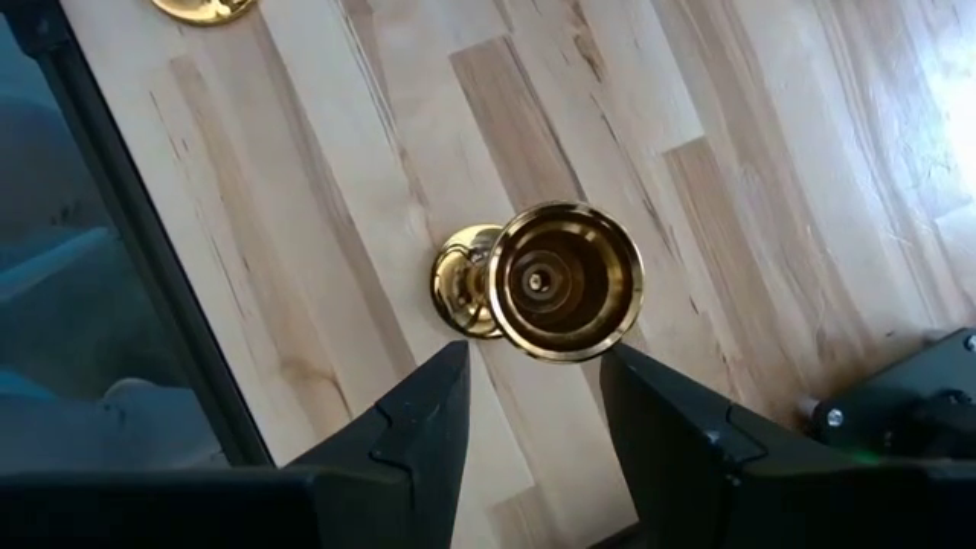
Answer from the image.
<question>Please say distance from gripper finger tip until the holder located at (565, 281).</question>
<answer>My estimate: 1.7 cm.</answer>
